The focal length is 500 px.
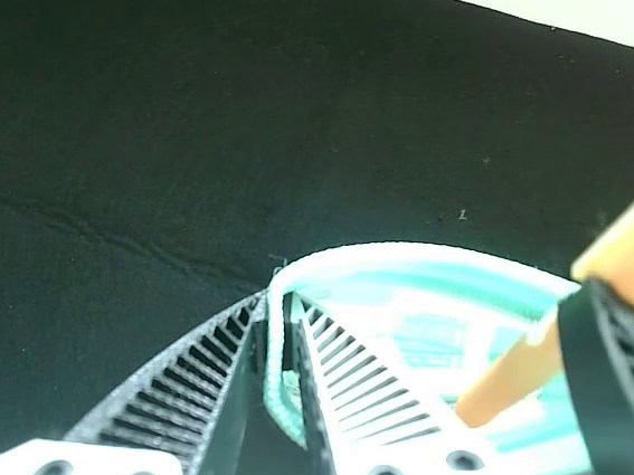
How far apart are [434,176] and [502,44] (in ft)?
0.36

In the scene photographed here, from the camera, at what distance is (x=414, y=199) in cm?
31.1

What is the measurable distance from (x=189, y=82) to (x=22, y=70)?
115mm

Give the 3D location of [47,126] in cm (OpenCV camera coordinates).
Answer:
(-17.6, -7.2, 33.3)

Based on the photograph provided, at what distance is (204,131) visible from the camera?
330mm

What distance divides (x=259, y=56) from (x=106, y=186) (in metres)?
0.13

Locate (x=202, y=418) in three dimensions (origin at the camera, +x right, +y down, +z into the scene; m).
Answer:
(-0.020, 0.032, 0.090)

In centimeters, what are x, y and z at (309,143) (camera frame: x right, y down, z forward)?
(-0.5, -6.1, 32.6)

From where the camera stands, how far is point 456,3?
1.167ft

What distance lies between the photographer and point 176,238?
30.7 cm

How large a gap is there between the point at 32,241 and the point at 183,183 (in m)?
0.10

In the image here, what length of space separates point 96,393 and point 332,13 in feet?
0.94

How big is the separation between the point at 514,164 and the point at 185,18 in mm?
246

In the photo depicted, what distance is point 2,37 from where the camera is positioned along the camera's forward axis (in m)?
0.36

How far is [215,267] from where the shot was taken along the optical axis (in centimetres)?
30.1

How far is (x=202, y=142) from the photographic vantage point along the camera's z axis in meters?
0.33

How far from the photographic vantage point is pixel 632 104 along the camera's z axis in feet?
1.07

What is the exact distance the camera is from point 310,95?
337 millimetres
